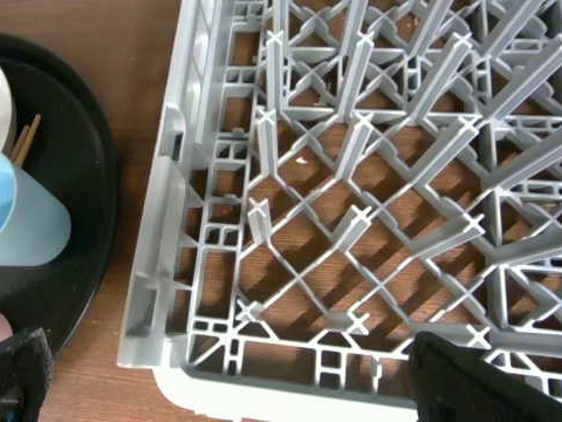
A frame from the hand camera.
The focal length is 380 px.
In a left-to-right scan of the image, is the black tray near <41, 294> met after or before the midpoint?
Before
Which side of centre would the black tray near <41, 294> appear on in a copy of this photo wrongly mirrored left-to-right once, right or left?
Right
